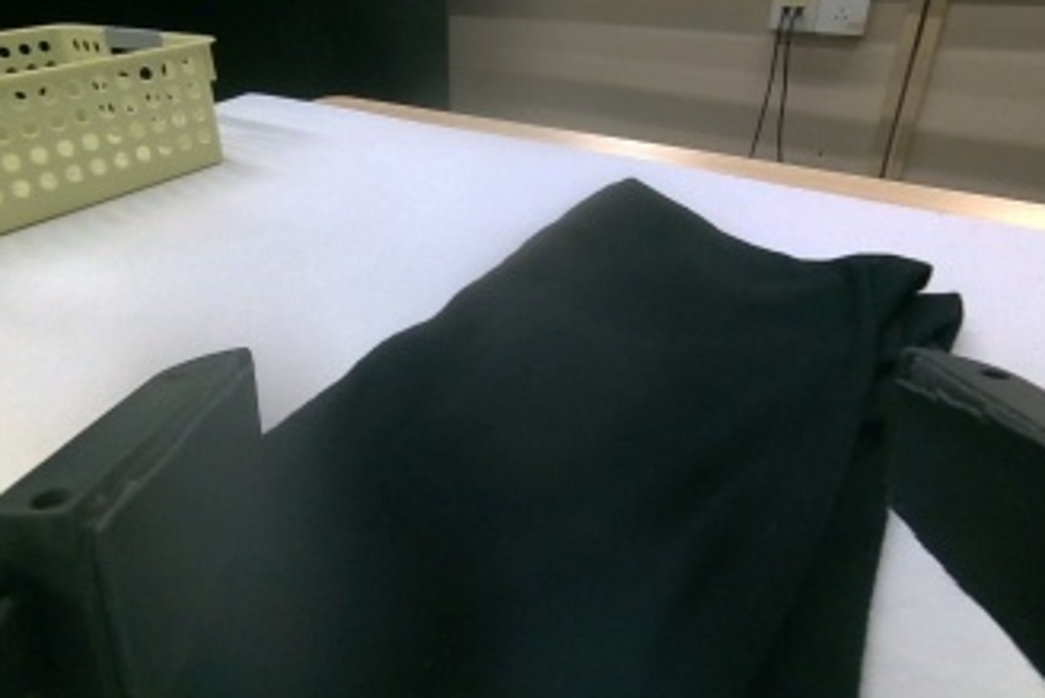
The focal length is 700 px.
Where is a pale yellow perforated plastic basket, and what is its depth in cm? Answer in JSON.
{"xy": [4, 125], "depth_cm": 37.7}
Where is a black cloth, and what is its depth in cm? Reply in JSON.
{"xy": [571, 492], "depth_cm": 19.7}
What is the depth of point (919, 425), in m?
0.085
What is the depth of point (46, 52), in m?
0.552
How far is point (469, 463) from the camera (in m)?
0.209
